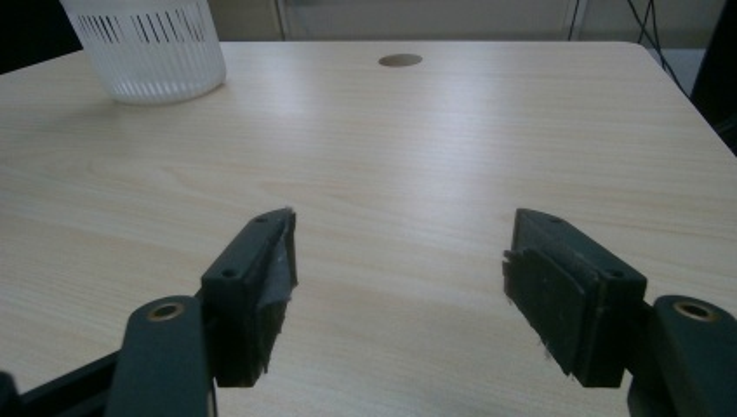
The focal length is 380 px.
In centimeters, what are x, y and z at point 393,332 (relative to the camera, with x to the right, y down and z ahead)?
(1.1, 5.1, 15.5)

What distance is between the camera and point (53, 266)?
0.652 ft

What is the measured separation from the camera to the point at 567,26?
142.3cm

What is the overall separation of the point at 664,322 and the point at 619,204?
0.179 meters

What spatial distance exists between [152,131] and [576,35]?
1600 millimetres

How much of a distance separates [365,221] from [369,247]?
0.022m

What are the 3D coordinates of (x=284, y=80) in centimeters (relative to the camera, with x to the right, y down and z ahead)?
(-9.0, -14.1, 41.1)

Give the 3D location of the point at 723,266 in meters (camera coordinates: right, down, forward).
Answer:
(0.163, 0.026, 0.171)

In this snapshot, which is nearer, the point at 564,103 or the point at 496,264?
the point at 496,264

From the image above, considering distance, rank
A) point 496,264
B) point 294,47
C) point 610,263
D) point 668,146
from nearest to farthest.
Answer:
1. point 610,263
2. point 496,264
3. point 668,146
4. point 294,47

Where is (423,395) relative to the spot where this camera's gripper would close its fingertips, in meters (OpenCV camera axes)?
(0.011, 0.058, 0.021)

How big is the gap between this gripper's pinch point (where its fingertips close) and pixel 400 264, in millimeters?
76

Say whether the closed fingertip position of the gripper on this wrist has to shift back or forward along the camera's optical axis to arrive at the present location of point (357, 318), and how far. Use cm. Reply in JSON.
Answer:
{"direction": "forward", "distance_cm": 4.9}

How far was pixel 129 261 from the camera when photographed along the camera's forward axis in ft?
0.651

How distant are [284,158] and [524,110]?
0.660 ft

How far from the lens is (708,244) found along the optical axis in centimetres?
18.3

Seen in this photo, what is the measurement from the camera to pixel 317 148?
0.285m

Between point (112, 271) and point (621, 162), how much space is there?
309 millimetres

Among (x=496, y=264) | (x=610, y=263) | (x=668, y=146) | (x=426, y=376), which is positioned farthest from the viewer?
(x=668, y=146)

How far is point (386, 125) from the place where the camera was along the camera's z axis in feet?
1.010

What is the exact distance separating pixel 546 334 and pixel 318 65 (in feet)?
1.392

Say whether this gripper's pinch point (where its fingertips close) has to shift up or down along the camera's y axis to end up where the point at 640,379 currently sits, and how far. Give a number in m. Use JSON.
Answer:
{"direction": "down", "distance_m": 0.022}

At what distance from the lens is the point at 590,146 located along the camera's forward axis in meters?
0.263

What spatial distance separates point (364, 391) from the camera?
0.136 m

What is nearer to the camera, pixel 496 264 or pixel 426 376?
pixel 426 376

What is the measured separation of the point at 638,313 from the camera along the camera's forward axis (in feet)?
0.224

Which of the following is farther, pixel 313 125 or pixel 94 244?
pixel 313 125
